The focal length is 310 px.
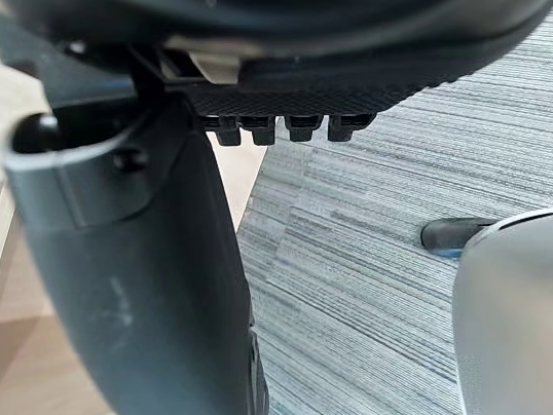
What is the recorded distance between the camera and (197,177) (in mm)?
64

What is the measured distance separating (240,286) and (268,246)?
2.137 feet

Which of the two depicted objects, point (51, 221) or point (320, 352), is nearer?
point (51, 221)

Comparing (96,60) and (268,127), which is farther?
(268,127)

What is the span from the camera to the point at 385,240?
1.975 ft

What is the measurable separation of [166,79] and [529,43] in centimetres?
70.8

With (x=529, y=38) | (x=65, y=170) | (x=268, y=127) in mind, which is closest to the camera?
(x=65, y=170)

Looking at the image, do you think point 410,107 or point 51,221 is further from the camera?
point 410,107

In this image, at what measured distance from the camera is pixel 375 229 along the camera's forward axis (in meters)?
0.615

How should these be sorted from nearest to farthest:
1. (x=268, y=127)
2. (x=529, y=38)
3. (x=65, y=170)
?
(x=65, y=170), (x=268, y=127), (x=529, y=38)

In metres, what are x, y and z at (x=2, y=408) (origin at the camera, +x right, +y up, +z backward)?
(-0.464, -0.341, -0.535)

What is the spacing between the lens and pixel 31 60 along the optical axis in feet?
0.165

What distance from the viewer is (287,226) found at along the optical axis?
2.329ft

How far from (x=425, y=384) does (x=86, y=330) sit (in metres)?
0.636

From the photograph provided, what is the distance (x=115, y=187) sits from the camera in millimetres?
51

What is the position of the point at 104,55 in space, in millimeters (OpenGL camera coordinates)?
(-27, 24, -50)

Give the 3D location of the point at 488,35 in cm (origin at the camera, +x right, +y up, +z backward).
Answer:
(3.6, 2.9, -5.1)

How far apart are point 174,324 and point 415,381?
2.053ft

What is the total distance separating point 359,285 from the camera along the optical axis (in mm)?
616

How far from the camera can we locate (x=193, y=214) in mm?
63

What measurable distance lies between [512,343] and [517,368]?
0.011m

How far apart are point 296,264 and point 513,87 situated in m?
0.526

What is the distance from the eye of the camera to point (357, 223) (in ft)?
2.080
